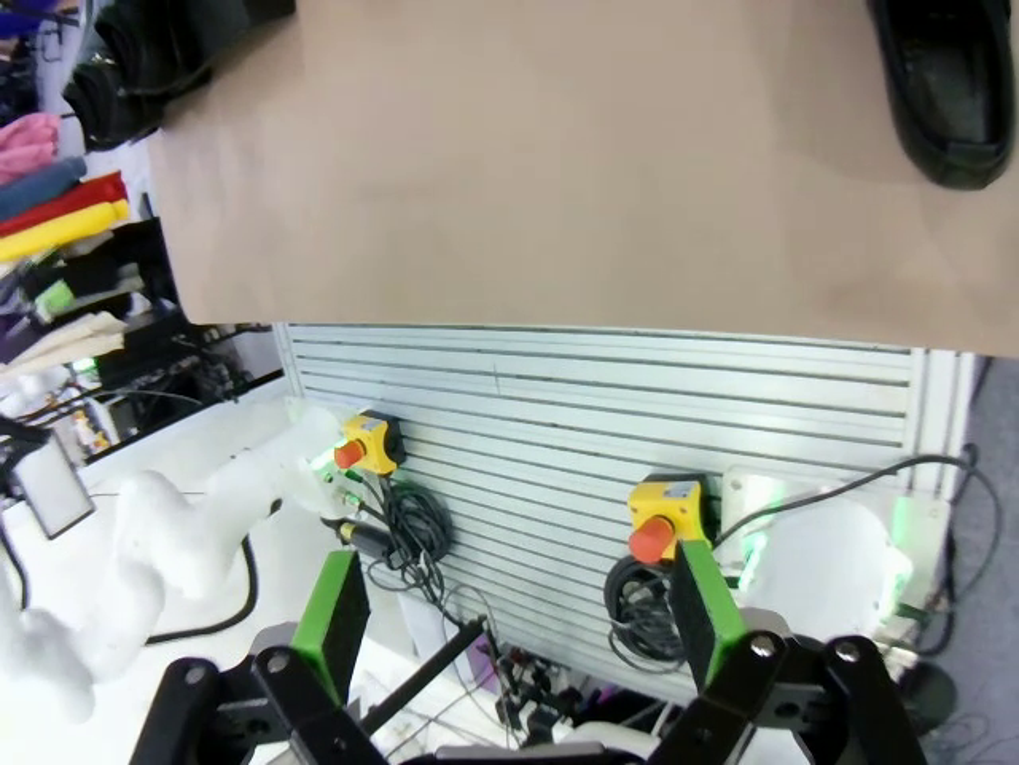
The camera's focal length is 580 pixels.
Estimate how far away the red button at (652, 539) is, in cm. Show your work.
Actual span ≈ 5.0 cm
Endpoints: (635, 557), (670, 522)
Span in the image = √((670 - 635)² + (557 - 522)²) = 49 px
Distance = focal length × actual span / span in the image = 580 × 5.0 / 49 = 59.2 cm
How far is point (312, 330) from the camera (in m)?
0.938
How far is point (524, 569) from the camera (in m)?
0.843
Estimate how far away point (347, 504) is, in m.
0.970
